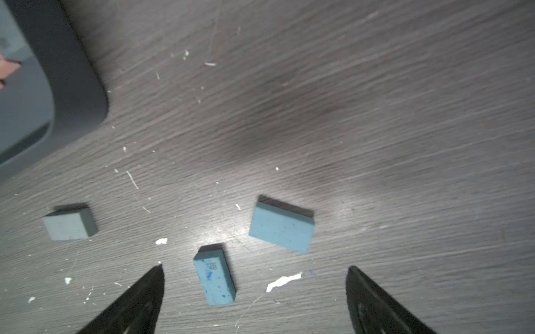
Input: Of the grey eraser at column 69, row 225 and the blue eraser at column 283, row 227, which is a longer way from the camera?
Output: grey eraser
